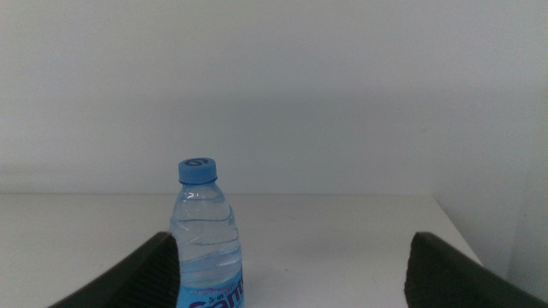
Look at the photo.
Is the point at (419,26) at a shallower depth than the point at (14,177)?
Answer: yes
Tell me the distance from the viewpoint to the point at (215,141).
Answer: Roughly 66 cm.
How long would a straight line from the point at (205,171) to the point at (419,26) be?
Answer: My estimate is 43 cm.
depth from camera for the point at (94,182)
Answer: That's 70 cm.
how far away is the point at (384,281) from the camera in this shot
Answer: Maybe 44 cm.
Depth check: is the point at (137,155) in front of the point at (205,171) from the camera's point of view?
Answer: no
